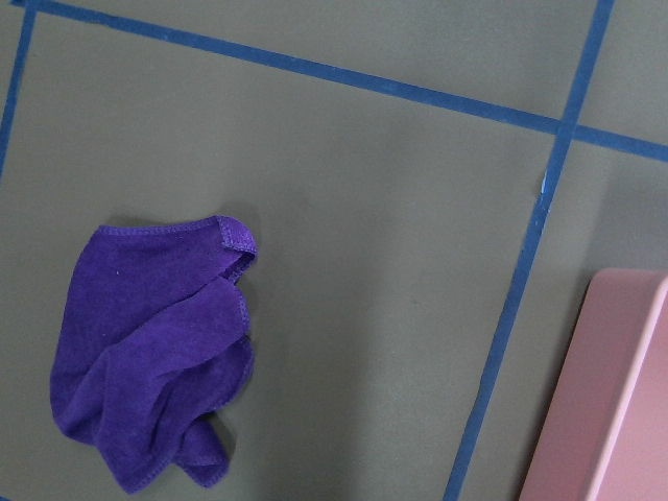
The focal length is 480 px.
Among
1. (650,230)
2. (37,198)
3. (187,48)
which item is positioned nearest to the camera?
(650,230)

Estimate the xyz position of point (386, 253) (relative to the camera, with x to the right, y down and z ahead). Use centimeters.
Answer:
(3.6, 0.3, 33.8)

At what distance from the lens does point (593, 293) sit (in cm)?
30.4

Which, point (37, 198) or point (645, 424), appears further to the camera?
point (37, 198)

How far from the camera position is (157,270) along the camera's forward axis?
0.35m

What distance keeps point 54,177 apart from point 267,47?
0.19m

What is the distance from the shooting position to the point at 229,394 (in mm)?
348

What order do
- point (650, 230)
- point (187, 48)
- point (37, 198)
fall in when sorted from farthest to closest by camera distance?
point (37, 198) > point (187, 48) > point (650, 230)

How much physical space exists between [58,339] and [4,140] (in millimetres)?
162

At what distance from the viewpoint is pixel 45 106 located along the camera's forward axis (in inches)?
14.49

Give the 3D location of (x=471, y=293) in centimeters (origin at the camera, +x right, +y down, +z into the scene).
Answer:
(9.3, 3.1, 33.1)

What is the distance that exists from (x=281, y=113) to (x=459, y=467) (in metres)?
0.28

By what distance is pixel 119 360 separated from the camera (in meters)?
0.32

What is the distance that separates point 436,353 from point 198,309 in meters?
0.17

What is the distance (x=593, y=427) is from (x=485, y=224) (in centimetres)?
13.7

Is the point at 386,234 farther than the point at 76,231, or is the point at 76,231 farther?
the point at 76,231

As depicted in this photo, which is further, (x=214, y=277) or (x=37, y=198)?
(x=37, y=198)

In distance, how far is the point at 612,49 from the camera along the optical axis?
1.015 feet

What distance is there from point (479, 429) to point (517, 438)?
26mm

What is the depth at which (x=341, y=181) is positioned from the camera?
339 millimetres

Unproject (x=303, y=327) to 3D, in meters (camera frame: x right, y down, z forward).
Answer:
(-0.023, 0.057, 0.350)

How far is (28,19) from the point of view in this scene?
14.41 inches

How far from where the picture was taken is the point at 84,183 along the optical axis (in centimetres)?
36.8
